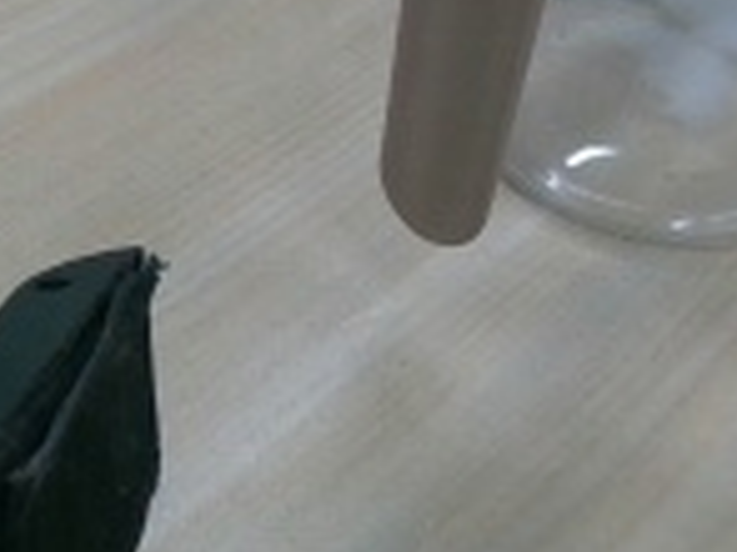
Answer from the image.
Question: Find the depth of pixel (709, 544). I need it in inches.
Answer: 6.0in.

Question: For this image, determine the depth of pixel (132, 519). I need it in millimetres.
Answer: 92mm.

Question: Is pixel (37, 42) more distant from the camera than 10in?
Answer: No.

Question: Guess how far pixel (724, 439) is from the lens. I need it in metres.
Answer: 0.163m.

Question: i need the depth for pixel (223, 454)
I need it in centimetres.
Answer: 15.6cm.

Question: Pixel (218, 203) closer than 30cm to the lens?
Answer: Yes.

